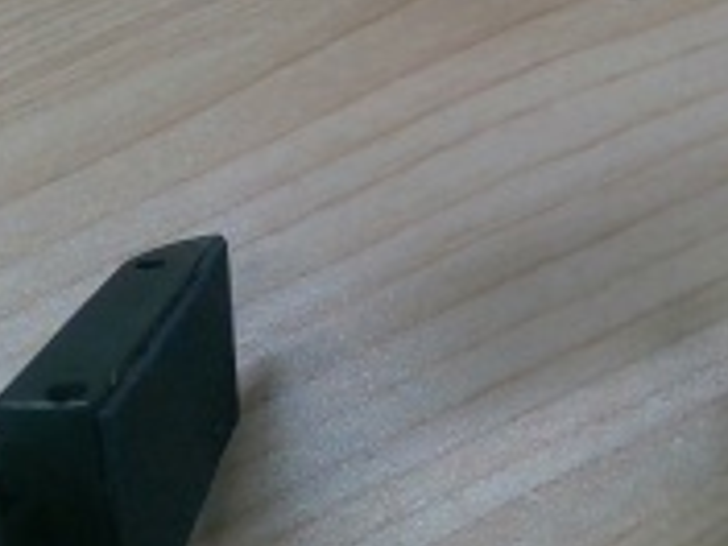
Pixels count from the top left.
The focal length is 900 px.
The camera is separated from point (651, 266) by 11.3 cm.
Taking depth into account, point (399, 275) and point (717, 47) are 6.1 cm apart.
The camera sees point (399, 275) at a depth of 11.4 cm.
The camera sees point (498, 97) at a depth of 12.7 cm.
The distance between the lens and point (717, 47) is 13.0 cm.
Point (461, 84) appears at a camera distance of 12.9 cm.
